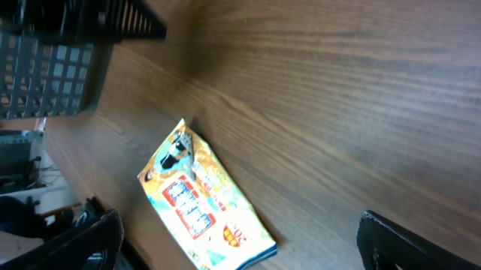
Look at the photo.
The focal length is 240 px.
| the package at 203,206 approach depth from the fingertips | 0.20 metres |
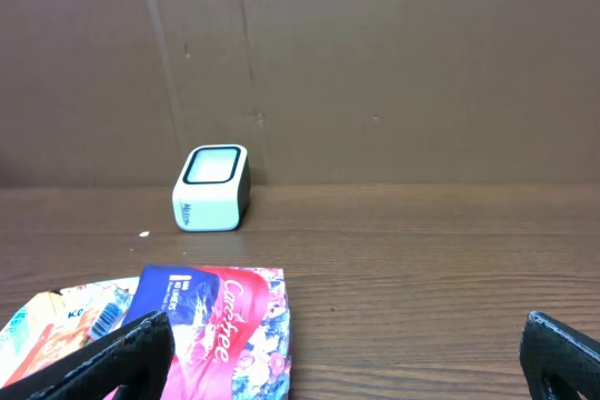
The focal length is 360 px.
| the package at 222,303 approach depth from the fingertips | 0.14 metres |
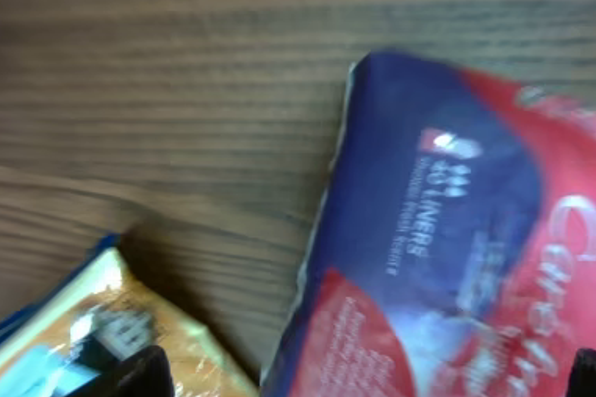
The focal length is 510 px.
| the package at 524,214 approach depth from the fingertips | 0.06 metres |
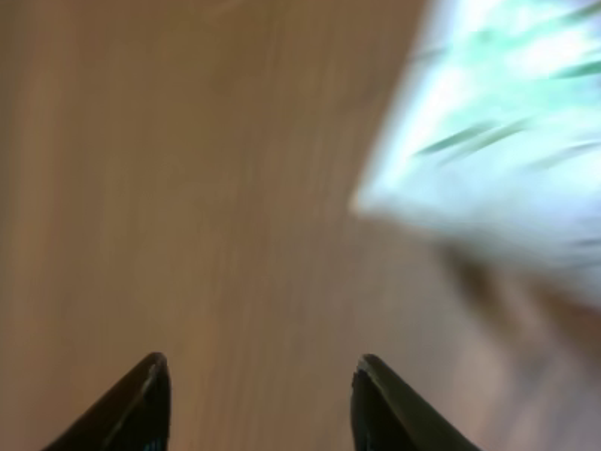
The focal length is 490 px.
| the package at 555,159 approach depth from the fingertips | 0.06 metres |
